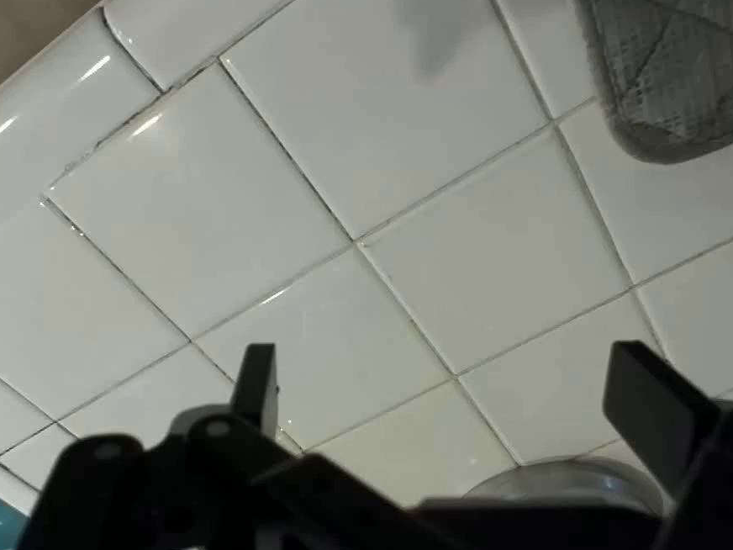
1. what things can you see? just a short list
white tiles, grey quilted mat, shiny round object, black gripper, bit of teal
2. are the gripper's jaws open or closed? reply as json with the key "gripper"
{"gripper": "open"}
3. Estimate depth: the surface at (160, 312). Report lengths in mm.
333 millimeters.
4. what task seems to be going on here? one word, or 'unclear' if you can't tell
unclear
